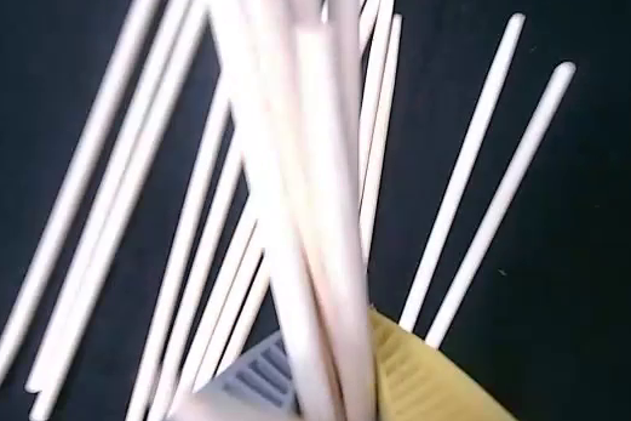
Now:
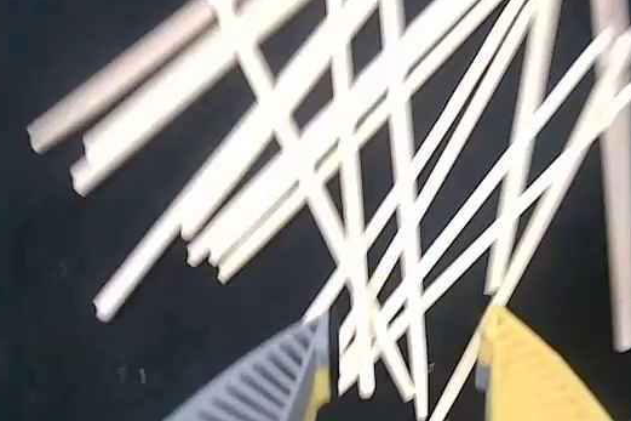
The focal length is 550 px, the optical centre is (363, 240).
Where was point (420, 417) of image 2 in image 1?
out of view
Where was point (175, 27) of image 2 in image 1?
[49, 239]
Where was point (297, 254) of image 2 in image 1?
hidden
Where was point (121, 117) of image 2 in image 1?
[43, 345]
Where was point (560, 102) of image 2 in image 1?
[479, 142]
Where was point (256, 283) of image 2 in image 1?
out of view
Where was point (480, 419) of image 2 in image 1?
out of view
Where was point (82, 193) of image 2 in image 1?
out of view
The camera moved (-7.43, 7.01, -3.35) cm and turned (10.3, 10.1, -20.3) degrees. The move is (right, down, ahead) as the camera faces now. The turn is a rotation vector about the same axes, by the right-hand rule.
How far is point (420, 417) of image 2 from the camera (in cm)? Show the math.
Match in image 1: out of view, so can't triangulate
Depth by eye: about 22.7 cm
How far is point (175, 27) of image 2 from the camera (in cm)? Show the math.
Match in image 1: (49, 239)
Lens distortion: small
Corrected for the turn = (49, 239) rotated by (-10.3, -10.1, 20.3) degrees = (-87, 201)
Shift in x = -87 - 175 = -262 px
Pixels from centre = -87 - 363 = -450 px
Depth = (focal length * move right - pixels from centre * move ahead) / shift = (550 * (-7.43) - (-450) * (-3.35)) / (-262) = (-4086.5 - 1507.5) / (-262) = -5594 / (-262) = 21.4 cm
